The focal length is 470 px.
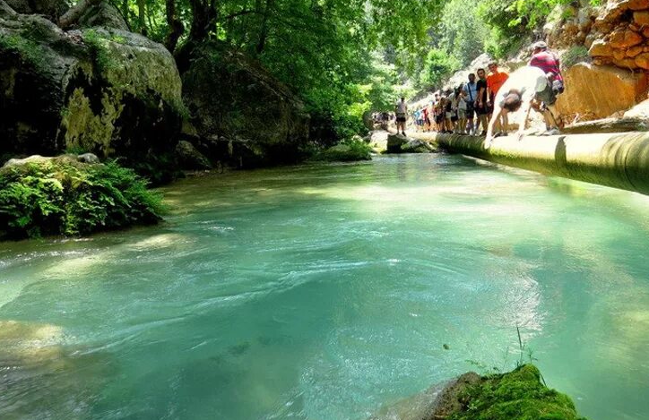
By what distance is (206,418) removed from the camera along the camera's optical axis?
2.20m

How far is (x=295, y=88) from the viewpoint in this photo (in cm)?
1856

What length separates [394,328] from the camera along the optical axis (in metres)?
3.05

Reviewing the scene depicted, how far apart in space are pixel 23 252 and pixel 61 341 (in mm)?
2840

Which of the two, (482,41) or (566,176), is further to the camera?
(482,41)

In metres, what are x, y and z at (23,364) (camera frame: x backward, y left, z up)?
(-2.68, 1.74, -0.89)

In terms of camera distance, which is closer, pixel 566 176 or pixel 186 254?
pixel 186 254

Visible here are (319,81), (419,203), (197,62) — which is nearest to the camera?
(419,203)

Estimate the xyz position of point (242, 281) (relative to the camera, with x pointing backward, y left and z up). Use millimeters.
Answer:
(-4080, 720, -629)

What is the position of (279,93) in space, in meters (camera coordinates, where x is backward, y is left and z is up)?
(-15.64, 1.51, 3.88)

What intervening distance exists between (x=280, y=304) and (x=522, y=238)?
2911mm

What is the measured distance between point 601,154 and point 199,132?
11223 mm

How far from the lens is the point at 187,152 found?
45.0ft

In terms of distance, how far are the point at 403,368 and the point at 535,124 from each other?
22065 mm

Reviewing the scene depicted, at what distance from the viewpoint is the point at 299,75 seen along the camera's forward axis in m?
18.2

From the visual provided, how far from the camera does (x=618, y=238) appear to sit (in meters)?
4.92

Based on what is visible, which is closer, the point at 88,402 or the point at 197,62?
the point at 88,402

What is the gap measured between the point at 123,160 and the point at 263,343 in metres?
8.77

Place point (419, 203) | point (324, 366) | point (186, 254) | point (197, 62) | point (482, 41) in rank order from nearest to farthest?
point (324, 366) < point (186, 254) < point (419, 203) < point (197, 62) < point (482, 41)

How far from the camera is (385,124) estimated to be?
42.7 m

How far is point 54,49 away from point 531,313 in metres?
9.21

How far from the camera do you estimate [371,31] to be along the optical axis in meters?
15.5

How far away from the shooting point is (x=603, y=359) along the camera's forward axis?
2497 millimetres
